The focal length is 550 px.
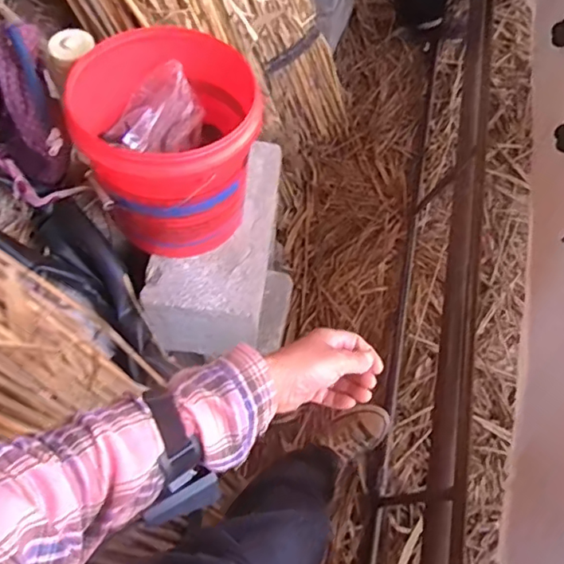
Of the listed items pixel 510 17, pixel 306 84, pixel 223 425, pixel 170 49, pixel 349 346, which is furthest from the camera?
pixel 510 17

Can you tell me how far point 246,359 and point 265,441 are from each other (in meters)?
0.893

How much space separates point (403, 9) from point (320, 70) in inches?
25.22

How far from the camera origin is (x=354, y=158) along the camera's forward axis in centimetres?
173.8

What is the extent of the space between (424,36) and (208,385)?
6.362 ft

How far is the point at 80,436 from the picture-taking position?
15.57 inches

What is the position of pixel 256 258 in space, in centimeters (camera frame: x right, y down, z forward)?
(-4.4, -4.0, 92.6)

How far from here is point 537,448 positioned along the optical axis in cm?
89.5

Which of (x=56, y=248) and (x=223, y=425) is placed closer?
(x=223, y=425)

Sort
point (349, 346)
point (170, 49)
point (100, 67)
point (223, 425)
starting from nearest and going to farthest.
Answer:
point (223, 425)
point (349, 346)
point (100, 67)
point (170, 49)

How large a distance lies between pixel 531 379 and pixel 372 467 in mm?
461

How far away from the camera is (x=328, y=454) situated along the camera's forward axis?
3.347 ft

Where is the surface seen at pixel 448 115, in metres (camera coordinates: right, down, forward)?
(0.560, -0.560, 1.831)

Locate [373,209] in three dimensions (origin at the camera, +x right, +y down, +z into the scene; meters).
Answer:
(0.278, -0.220, 1.661)

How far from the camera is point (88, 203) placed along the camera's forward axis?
3.091 ft

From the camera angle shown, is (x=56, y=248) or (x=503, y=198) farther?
(x=503, y=198)

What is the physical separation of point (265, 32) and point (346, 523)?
3.979 ft

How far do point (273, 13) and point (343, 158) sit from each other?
50.1 cm

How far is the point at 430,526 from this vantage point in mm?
1005

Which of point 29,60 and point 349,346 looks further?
point 29,60

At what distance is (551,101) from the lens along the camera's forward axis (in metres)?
1.290

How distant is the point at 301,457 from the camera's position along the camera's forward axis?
1.009 m

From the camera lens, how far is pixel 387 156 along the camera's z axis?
176.0 cm
